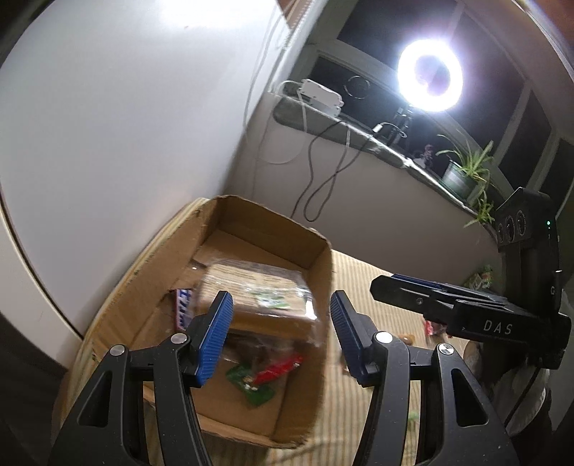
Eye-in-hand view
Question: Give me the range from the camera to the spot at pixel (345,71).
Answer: Estimated at 1.027 metres.

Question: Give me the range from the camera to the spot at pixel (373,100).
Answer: Estimated at 1.565 metres.

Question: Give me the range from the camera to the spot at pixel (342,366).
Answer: Estimated at 0.231 metres.

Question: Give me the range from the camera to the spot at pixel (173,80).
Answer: Estimated at 0.158 metres.

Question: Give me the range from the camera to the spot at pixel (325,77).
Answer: Estimated at 1.070 metres.

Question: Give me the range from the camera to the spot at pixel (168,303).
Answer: Estimated at 0.206 metres.

